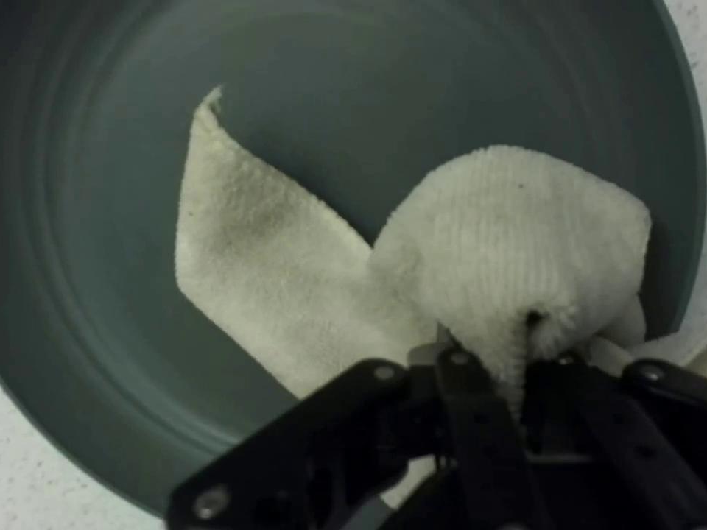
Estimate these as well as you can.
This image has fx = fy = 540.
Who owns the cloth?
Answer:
I can't tell who owns it from the photo.
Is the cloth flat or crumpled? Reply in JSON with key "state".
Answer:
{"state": "crumpled"}
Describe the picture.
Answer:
A black gripper is at a bunched-up white cloth lying on a round, dark grey-green dish on a pale speckled surface.
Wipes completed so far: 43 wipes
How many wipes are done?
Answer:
43 wipes
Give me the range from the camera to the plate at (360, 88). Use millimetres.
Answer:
191 mm from the camera.
